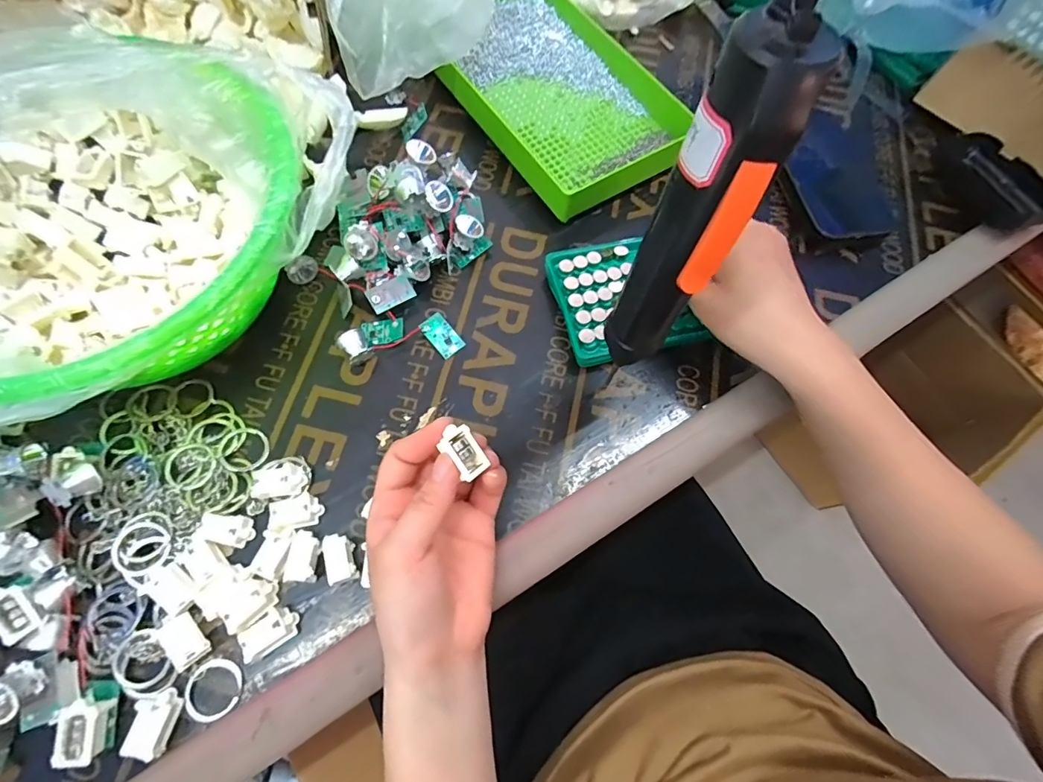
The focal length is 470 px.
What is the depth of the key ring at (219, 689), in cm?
26.2
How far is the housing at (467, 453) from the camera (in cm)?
25.3
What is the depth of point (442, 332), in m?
0.346
